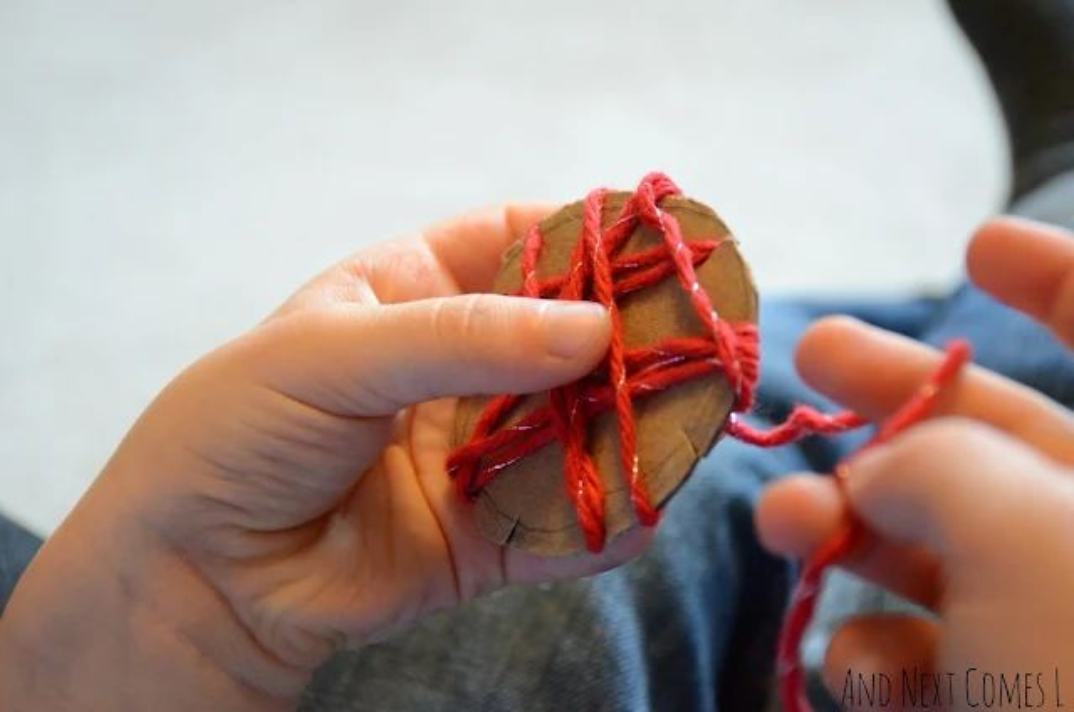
Quick one: depth of the cardboard disc? Tell me briefly.
Approximately 24.2 cm.
How wide should I open the fingers to get around the cardboard disc? Tell me briefly.
Approximately 4.8 cm.
Give an estimate of the overall length of the cardboard disc. Tell me briefly.
It's 7.0 cm long.
